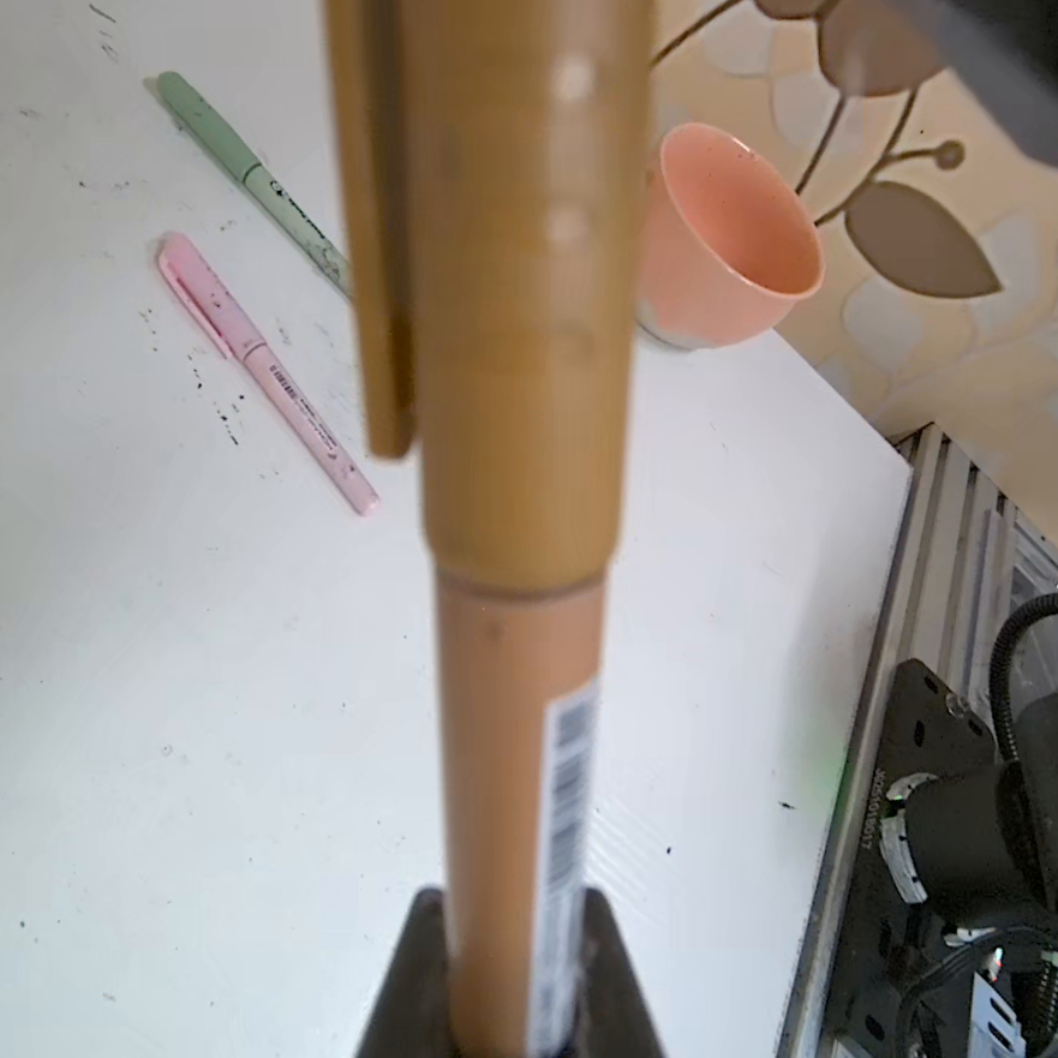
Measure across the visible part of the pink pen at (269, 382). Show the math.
Real span ≈ 13.9 cm
Opposite edges: (162, 241), (368, 513)
Span in the image = √((368 − 162)² + (513 − 241)²) = 341 px
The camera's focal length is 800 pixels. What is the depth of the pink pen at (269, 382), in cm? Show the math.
Distance from the camera = focal length × real span / span in the image = 800 × 13.9 / 341 = 32.6 cm
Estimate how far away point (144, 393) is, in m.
0.311
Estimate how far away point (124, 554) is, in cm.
28.2
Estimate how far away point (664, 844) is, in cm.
33.6
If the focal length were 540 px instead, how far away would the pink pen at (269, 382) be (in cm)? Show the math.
Distance from the camera = focal length × real span / span in the image = 540 × 13.9 / 341 = 22.0 cm
